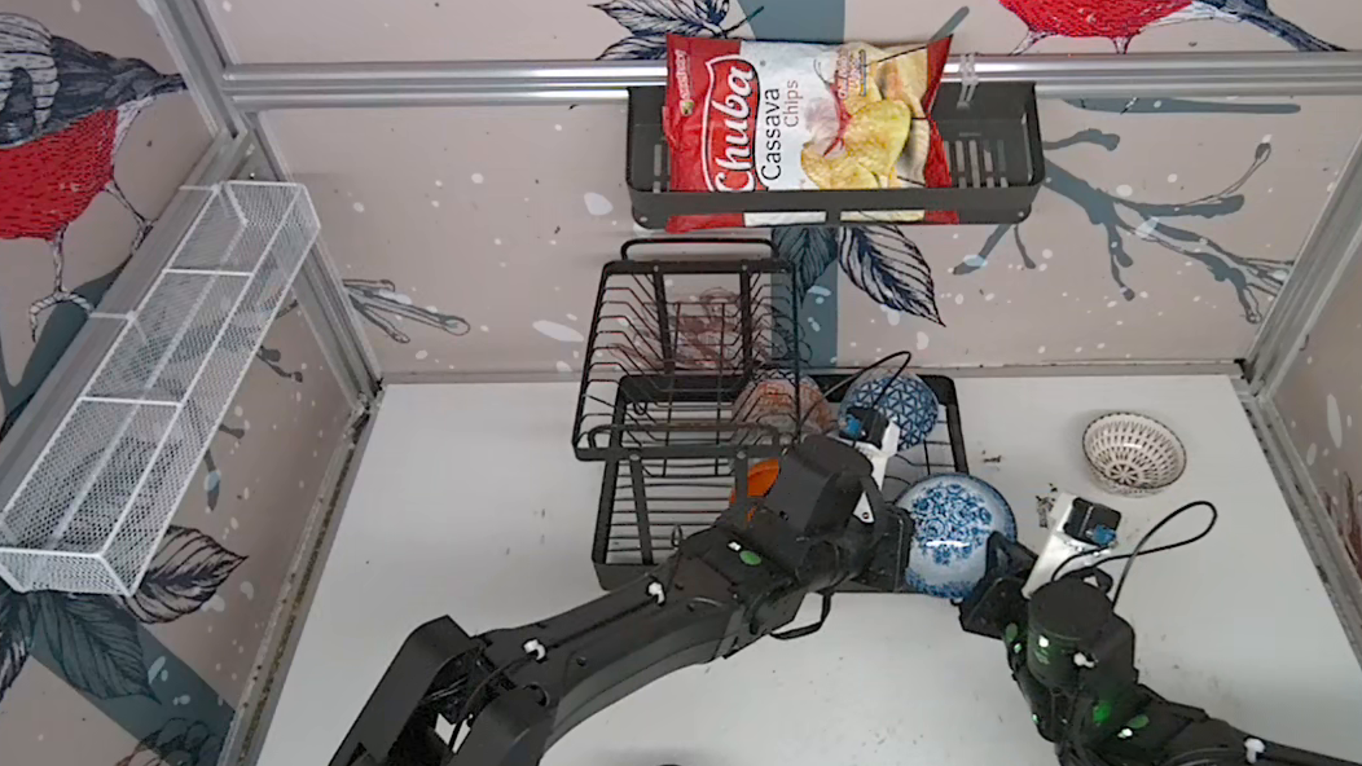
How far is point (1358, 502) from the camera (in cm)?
108.9
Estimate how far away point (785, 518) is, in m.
0.684
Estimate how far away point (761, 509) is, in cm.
69.5
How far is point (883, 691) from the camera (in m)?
0.952
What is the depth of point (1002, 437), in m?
1.187
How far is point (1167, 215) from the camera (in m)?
1.124
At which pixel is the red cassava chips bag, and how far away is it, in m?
(860, 157), 0.906 m
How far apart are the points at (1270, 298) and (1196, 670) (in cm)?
53.6
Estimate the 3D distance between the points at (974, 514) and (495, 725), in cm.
53.1
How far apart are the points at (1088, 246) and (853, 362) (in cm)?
33.2
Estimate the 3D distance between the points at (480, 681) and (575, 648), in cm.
5.3
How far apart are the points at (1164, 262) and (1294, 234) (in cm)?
15.0
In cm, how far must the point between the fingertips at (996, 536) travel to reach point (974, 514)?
2.9
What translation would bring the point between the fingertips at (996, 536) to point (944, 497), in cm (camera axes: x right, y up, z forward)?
-4.5, 3.5, 1.3
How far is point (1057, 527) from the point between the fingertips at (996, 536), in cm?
10.9
